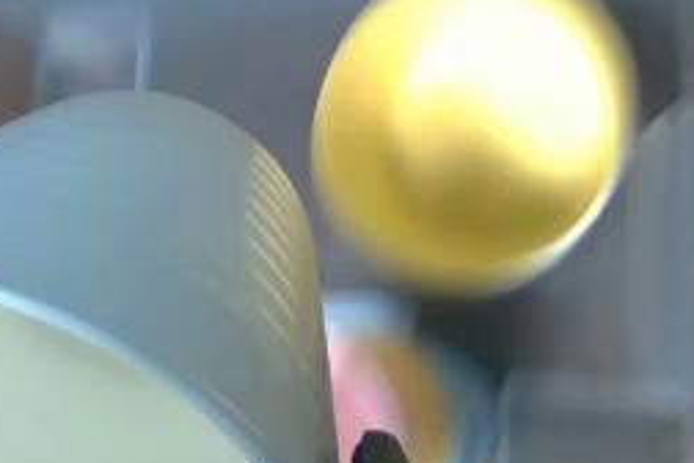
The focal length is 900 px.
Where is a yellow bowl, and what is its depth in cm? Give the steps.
Location: (477, 103)
Opposite edges: (340, 52), (611, 188)
Apparent size = sqrt((611 - 340)^2 + (188 - 52)^2) = 303 px
True size: about 11.7 cm
Distance = focal length * true size / apparent size = 900 * 11.7 / 303 = 34.8 cm
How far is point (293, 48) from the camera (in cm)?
45.1
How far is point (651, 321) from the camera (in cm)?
36.1
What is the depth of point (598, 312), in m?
0.37
